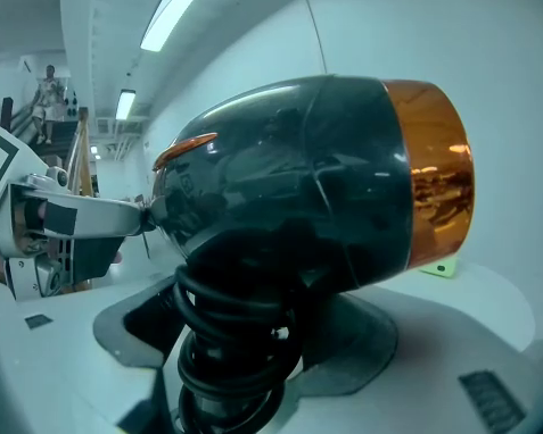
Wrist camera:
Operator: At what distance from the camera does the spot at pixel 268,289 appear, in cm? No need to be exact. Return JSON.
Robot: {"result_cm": 9}
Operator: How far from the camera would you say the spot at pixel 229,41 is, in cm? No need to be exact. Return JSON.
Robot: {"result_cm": 102}
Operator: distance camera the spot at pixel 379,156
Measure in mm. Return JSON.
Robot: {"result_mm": 55}
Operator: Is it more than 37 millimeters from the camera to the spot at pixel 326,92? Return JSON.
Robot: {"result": true}
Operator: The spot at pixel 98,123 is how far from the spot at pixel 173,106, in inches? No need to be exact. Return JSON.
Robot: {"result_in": 98}
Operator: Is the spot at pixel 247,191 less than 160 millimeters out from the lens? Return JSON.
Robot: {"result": true}
